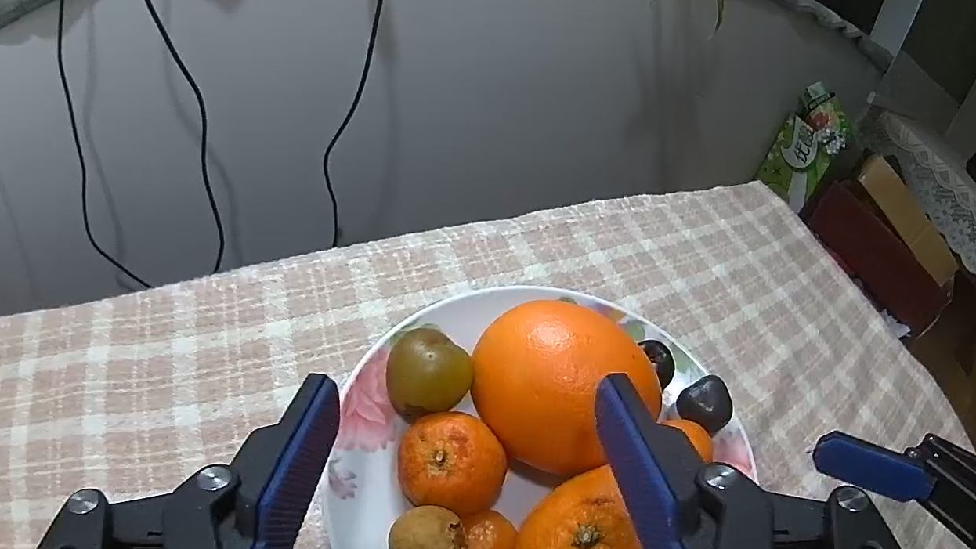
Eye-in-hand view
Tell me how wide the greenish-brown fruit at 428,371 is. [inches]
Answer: 1.2 inches, roughly.
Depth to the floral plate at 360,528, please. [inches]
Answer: 5.5 inches.
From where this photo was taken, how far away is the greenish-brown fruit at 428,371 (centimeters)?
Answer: 16.5 centimeters.
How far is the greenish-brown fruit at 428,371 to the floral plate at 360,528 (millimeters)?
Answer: Around 60 millimeters.
